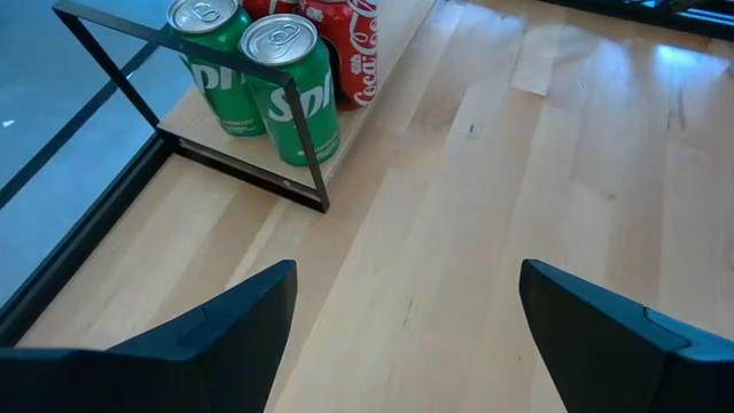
- Would the gripper have to move left or right to meet the green can at (210, 22)?
- left
- What distance separates the red Coca-Cola can at (356, 24) from the camera?
- ~29.9 centimeters
- how much to move the arm left or right and up or down so it lines up with the red Coca-Cola can at (356, 24)
- left: 2.3 centimeters / up: 9.5 centimeters
- Would the hand remain short of the green can at (210, 22) following a 11 centimeters forward move along its axis?
- yes
